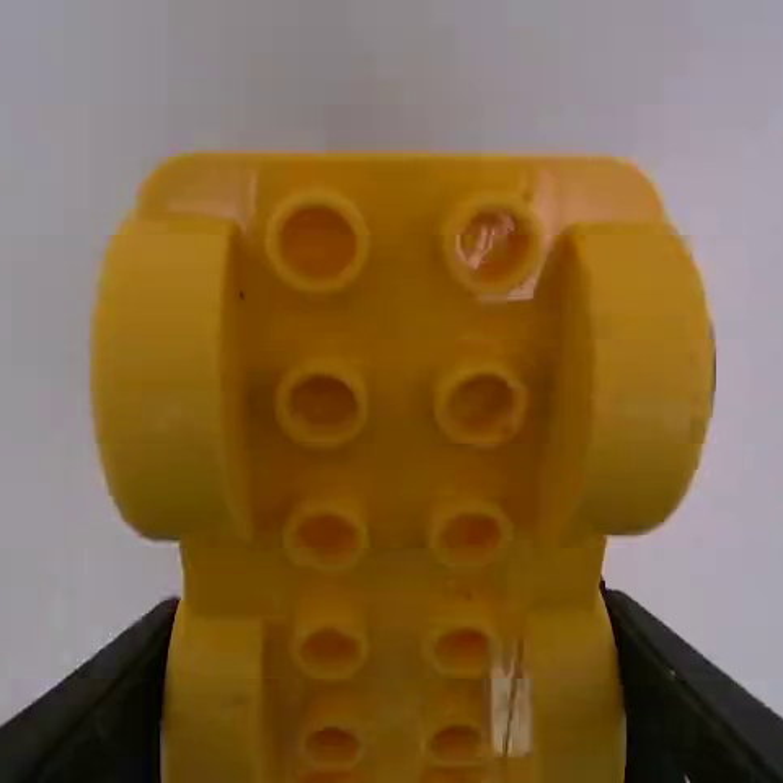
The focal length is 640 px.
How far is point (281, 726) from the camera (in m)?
0.081
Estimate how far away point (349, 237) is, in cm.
6.3
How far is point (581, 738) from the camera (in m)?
0.079
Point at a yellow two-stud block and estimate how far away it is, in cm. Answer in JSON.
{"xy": [393, 382], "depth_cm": 6.9}
